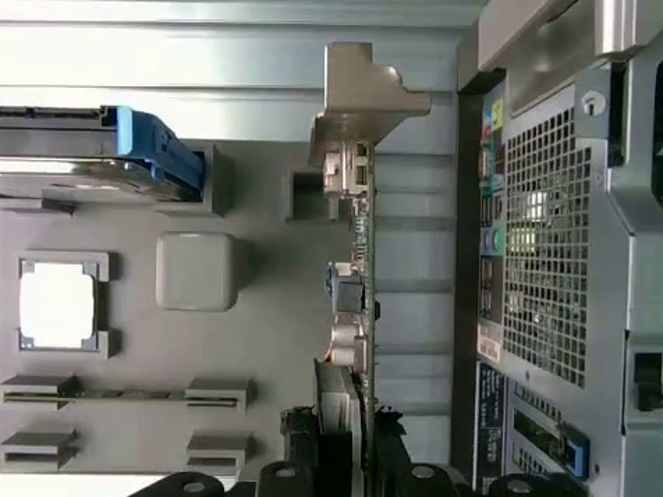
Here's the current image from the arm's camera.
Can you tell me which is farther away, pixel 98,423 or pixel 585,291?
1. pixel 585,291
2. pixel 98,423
2
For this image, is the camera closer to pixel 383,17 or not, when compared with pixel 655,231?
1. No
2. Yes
1
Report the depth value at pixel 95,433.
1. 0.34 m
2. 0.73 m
1
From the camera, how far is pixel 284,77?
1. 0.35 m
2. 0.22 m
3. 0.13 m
1
